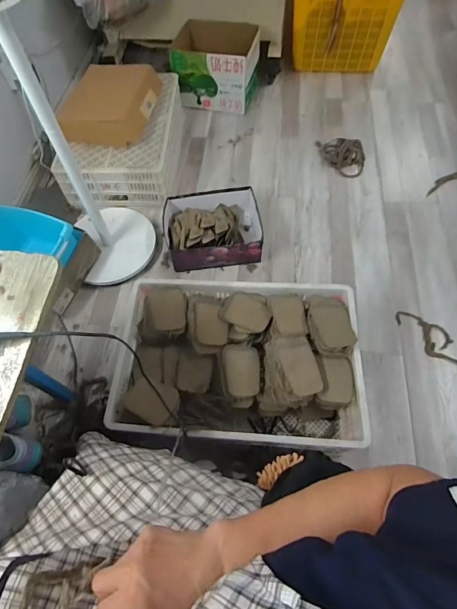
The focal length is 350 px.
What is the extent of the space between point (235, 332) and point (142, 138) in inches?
35.03

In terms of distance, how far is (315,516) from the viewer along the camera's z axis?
346 millimetres

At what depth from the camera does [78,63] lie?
1812mm

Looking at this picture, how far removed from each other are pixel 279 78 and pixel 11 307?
6.261ft

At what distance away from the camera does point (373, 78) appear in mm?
1889

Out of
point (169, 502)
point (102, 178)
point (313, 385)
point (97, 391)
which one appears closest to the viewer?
point (169, 502)

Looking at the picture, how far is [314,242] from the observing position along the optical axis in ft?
4.337

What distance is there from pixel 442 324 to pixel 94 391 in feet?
3.636

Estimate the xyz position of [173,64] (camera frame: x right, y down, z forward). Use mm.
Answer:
(-262, -1113, 1646)

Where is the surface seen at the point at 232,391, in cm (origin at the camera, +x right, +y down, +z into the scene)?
(0.7, 22.3, 90.1)

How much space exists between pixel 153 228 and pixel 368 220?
81.4cm

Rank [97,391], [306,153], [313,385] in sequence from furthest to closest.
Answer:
[306,153] → [97,391] → [313,385]

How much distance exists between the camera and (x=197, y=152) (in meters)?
1.617

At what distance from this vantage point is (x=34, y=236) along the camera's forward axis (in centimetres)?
128.2

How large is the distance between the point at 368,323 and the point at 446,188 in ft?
2.420

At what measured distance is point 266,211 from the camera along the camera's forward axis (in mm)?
1415

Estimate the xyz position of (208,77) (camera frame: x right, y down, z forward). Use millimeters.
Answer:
(-99, -1052, 1652)

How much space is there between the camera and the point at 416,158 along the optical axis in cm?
155.0

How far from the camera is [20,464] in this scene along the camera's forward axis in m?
0.831

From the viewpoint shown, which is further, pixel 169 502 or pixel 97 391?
pixel 97 391

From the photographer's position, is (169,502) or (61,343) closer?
(169,502)

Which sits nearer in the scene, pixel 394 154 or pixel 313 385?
pixel 313 385

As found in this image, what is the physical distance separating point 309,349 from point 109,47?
1951mm
